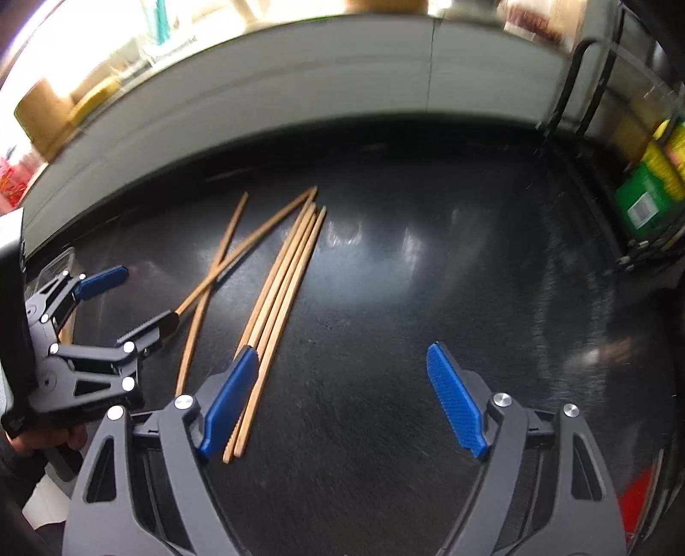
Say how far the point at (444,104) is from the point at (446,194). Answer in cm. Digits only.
12.5

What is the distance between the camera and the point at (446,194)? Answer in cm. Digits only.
25.3

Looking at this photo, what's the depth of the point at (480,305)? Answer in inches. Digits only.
7.9

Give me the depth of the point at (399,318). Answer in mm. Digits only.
204

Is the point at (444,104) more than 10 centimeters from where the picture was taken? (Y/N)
Y

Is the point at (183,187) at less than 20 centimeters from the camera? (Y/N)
N

